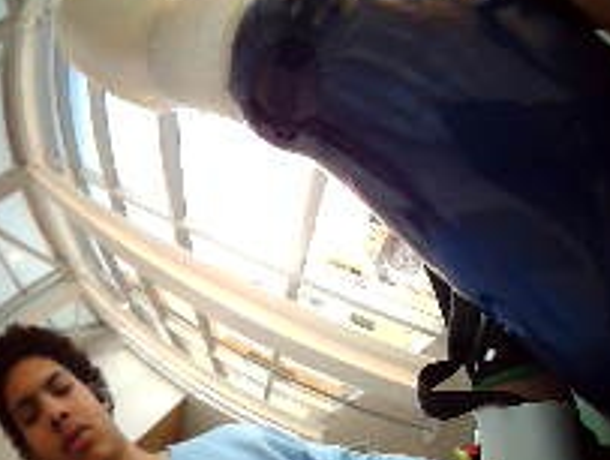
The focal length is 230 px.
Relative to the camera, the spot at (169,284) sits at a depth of 1.50 meters.
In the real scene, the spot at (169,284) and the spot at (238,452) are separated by 1.51 meters, point to point.
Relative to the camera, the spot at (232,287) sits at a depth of 1.49 meters.
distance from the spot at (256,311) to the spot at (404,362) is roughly 0.98 meters
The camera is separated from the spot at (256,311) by 1.38 meters.
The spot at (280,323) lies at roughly 1.34 meters from the camera.
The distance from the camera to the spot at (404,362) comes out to 1.22 meters.
